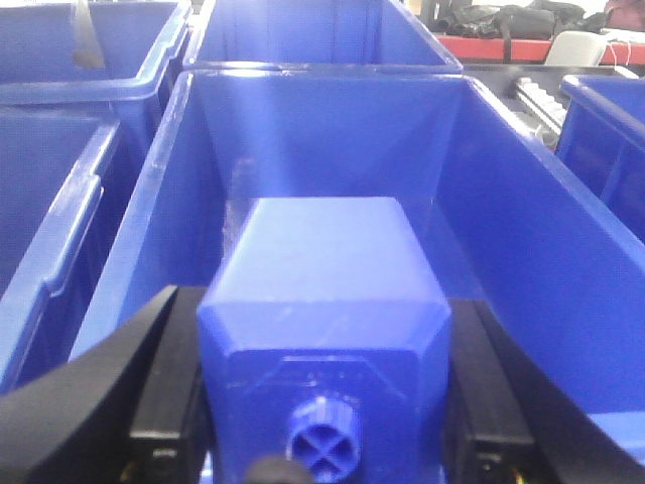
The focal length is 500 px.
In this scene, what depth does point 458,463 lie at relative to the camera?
0.079m

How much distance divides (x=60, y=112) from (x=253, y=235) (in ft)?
1.355

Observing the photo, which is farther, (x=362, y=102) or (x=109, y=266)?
(x=362, y=102)

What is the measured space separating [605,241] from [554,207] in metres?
0.063

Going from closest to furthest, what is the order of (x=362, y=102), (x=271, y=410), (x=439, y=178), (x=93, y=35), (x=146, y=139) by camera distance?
(x=271, y=410) → (x=146, y=139) → (x=362, y=102) → (x=439, y=178) → (x=93, y=35)

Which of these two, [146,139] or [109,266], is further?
[146,139]

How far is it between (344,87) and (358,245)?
0.502 metres

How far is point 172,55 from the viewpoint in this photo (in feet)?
1.809

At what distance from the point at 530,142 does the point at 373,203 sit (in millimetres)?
381

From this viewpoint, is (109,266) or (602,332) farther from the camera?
(602,332)

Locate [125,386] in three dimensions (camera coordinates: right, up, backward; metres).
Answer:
(-0.029, -0.027, -0.079)

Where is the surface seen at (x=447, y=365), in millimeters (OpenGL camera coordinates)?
(24, -26, -87)

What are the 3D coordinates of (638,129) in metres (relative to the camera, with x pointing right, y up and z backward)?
(0.323, 0.088, -0.492)

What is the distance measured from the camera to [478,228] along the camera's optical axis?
548mm

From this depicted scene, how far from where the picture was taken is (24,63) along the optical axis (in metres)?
0.733

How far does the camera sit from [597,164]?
561 mm

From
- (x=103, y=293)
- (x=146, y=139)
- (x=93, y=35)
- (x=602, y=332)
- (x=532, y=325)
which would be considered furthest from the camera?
(x=93, y=35)

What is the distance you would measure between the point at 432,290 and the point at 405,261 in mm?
13

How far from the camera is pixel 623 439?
22.6 centimetres

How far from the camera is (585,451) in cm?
6.7

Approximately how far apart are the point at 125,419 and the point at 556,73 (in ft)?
3.944

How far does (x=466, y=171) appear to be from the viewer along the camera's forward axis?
57.7 centimetres

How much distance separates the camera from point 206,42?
65.7 cm
